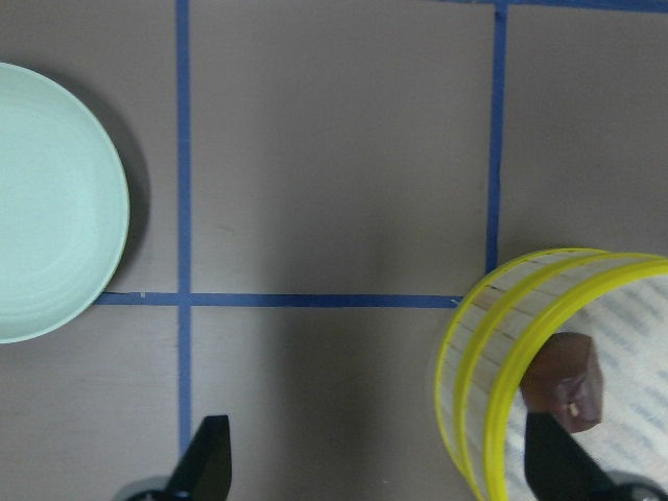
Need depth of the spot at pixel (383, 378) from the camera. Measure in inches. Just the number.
15.4
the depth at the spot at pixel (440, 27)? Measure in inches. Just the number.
14.8
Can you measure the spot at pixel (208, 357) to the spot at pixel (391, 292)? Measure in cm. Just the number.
15.4
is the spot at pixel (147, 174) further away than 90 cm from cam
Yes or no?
No.
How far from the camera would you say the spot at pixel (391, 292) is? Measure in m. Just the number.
0.386
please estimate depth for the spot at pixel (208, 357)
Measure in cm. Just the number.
38.2
